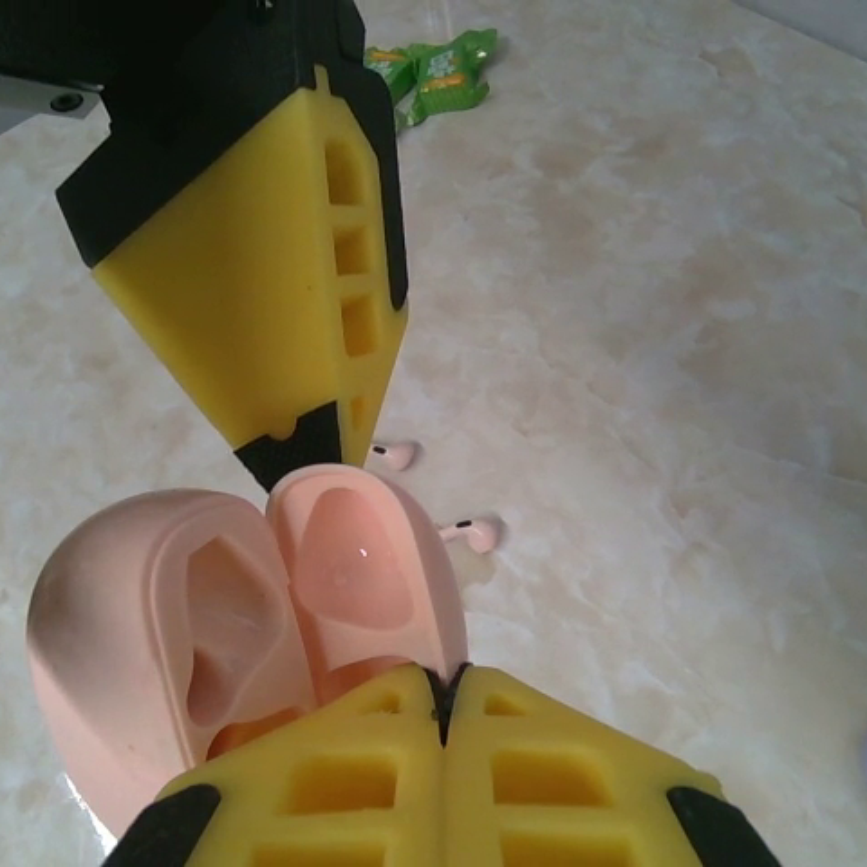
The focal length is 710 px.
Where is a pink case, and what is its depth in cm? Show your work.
Position in the image: (195, 622)
Endpoints: (40, 705), (429, 522)
Size in the image = √((429 - 40)² + (705 - 522)²) = 430 px
Actual size ≈ 4.9 cm
Depth = focal length · actual size / size in the image = 710 · 4.9 / 430 = 8.1 cm
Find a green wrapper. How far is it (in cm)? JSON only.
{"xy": [448, 71], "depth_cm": 48.8}
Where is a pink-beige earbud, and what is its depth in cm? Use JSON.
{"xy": [481, 533], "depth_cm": 33.2}
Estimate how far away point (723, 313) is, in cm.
38.7
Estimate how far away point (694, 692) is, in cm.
29.8
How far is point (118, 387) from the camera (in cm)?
41.8
